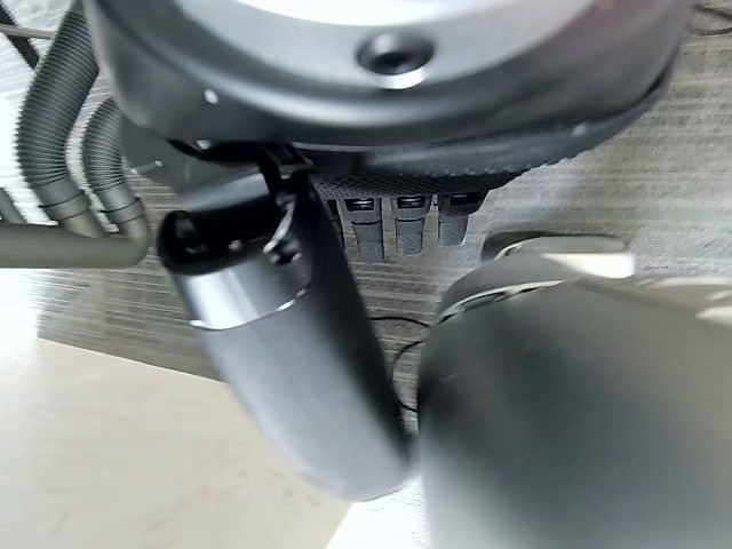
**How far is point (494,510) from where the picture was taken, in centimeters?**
Point (494,510) sits about 8.8cm away.

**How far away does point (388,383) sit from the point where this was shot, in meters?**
0.094m or so.

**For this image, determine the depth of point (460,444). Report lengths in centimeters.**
Its depth is about 10.3cm.

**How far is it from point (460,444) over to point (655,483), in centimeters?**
Best guess: 6.7cm.

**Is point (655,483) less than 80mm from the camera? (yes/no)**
no

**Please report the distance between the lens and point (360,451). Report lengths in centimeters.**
Looks like 9.2cm.

